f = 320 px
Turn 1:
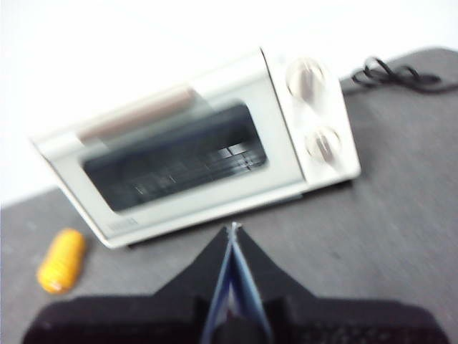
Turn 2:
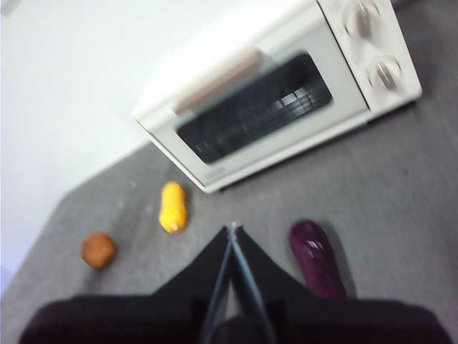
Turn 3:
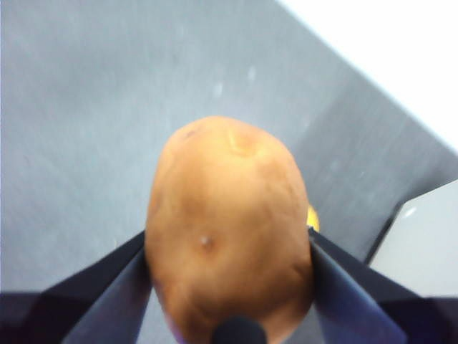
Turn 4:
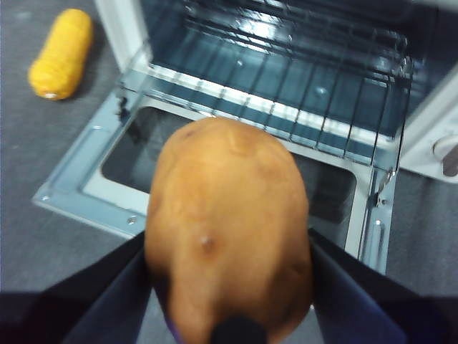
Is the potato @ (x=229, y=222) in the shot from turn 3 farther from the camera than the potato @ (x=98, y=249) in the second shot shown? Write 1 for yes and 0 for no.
0
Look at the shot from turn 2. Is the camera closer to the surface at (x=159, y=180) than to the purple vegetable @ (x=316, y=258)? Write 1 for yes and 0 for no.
0
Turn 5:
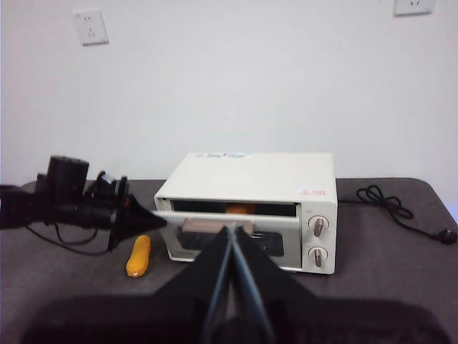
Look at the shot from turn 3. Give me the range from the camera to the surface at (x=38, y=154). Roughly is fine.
35 cm
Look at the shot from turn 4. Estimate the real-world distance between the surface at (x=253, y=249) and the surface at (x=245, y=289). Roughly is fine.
1 cm
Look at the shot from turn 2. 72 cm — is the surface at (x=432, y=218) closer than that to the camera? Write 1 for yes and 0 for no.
1
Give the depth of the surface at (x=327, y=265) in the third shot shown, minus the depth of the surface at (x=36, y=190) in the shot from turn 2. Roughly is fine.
-104 cm
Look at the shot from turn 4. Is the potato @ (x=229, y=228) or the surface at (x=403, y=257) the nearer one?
the potato @ (x=229, y=228)
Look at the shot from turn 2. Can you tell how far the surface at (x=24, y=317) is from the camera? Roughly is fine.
70 cm
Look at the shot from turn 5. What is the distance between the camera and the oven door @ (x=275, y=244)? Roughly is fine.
65 cm
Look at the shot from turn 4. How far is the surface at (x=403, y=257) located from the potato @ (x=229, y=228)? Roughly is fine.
29 cm
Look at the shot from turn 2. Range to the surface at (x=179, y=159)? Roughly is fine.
52 cm
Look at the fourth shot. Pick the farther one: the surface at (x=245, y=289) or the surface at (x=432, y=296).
the surface at (x=432, y=296)
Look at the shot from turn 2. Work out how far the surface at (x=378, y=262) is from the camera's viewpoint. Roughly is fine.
33 cm
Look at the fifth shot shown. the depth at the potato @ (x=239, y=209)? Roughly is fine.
64 cm
